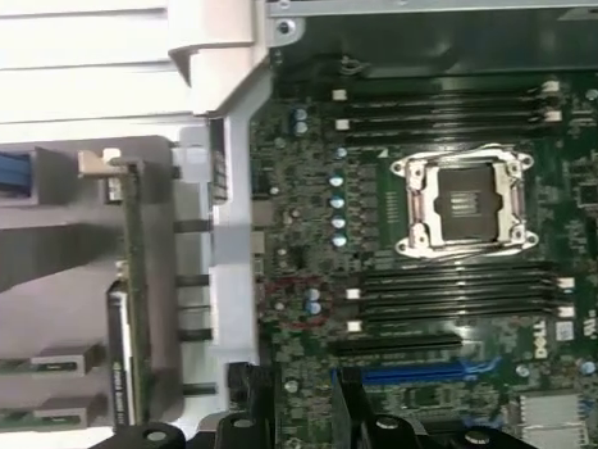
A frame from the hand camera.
Farther one, the spot at (229, 298) or the spot at (13, 139)?
[1] the spot at (229, 298)
[2] the spot at (13, 139)
[2] the spot at (13, 139)

Tell me how far into the scene the spot at (428, 395) sits, measured from the camera.
[1] 36.8 centimeters
[2] 72.1 centimeters
[1] 36.8 centimeters

Report the point-to-point distance between the spot at (127, 35) and the spot at (56, 140).
[1] 23.9 centimeters
[2] 15.0 centimeters
[3] 9.4 centimeters
[4] 5.9 centimeters
[3] 9.4 centimeters

Need depth of the spot at (56, 140) from the camera.
[1] 160.4 centimeters
[2] 97.6 centimeters
[3] 36.2 centimeters
[4] 59.4 centimeters
[3] 36.2 centimeters

What's the depth of the spot at (127, 35) in this frame?
[1] 36.5 centimeters
[2] 67.9 centimeters
[3] 19.6 centimeters
[4] 126.2 centimeters
[1] 36.5 centimeters

From where this photo was taken, how far away is the spot at (77, 393)?
[1] 23.5 centimeters
[2] 35.6 centimeters
[2] 35.6 centimeters

If I'm looking through this camera, how far away is the spot at (552, 221)?
[1] 70.4 centimeters
[2] 37.0 centimeters
[2] 37.0 centimeters

Measure the straight-line distance from the spot at (428, 395) to the spot at (13, 139).
[1] 132.0 centimeters
[2] 85.2 centimeters
[3] 55.0 centimeters
[4] 35.5 centimeters
[4] 35.5 centimeters

